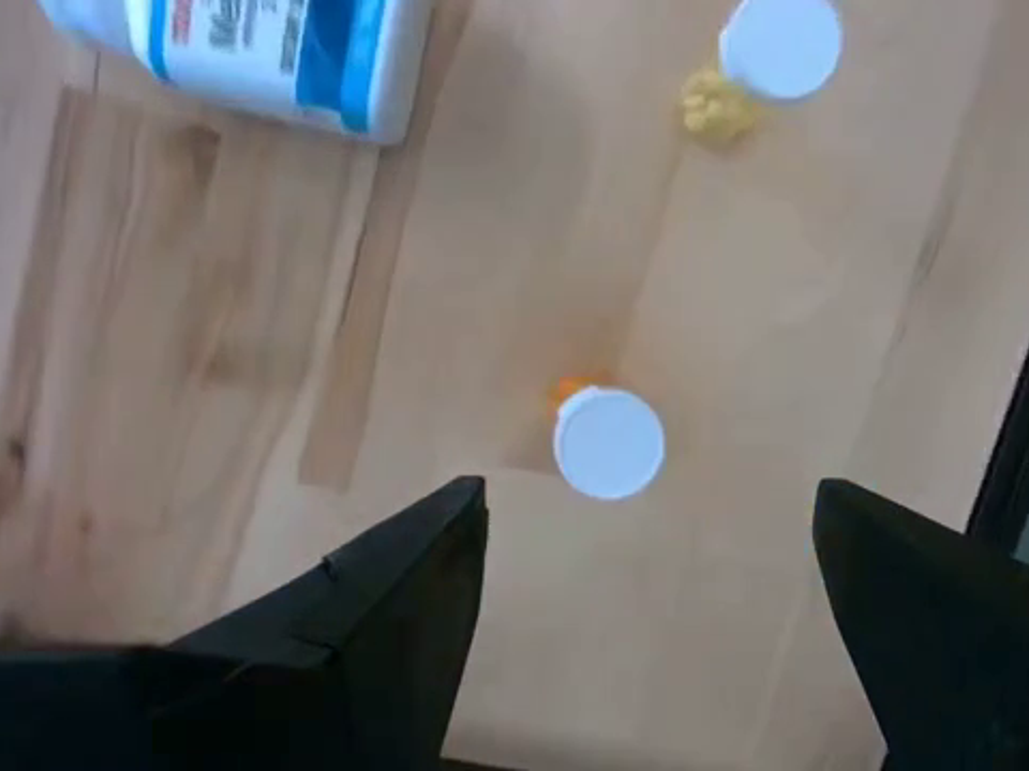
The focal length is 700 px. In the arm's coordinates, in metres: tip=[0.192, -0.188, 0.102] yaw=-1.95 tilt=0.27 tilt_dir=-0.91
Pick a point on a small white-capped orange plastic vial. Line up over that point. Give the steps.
Small white-capped orange plastic vial: at (603, 437)
Spot straight below the gripper: (614, 445)
Gap right in the picture ≈ -0.003 m
Gap up in the picture ≈ 0.002 m
Picture right, in the arm's axes = (cos(yaw), sin(yaw)) = (cos(-1.95), sin(-1.95)) = (-0.370, -0.929)
Picture up, in the arm's axes = (-sin(yaw), cos(yaw)) = (0.929, -0.370)
Move = gap right × picture right + gap up × picture up = -0.003 × (-0.370, -0.929) + 0.002 × (0.929, -0.370) = (0.003, 0.002) m
Target = tip + move = (0.192, -0.188) + (0.003, 0.002) = (0.195, -0.186) m
Distance to move = √(0.003² + 0.002²) = 0.004 m
Lined up to begin with (within 0.02 m)? 0.004 < 0.02, so yes
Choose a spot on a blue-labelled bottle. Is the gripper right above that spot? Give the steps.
Blue-labelled bottle: at (258, 50)
Spot straight below the gripper: (614, 445)
Gap right in the picture ≈ -0.081 m
Gap up in the picture ≈ 0.094 m
Picture right, in the arm's axes = (cos(yaw), sin(yaw)) = (cos(-1.95), sin(-1.95)) = (-0.370, -0.929)
Picture up, in the arm's axes = (-sin(yaw), cos(yaw)) = (0.929, -0.370)
Move = gap right × picture right + gap up × picture up = -0.081 × (-0.370, -0.929) + 0.094 × (0.929, -0.370) = (0.117, 0.040) m
Target = tip + move = (0.192, -0.188) + (0.117, 0.040) = (0.309, -0.148) m
Distance to move = √(0.117² + 0.040²) = 0.124 m
Lined up (within 0.02 m)? 0.124 ≥ 0.02, so no
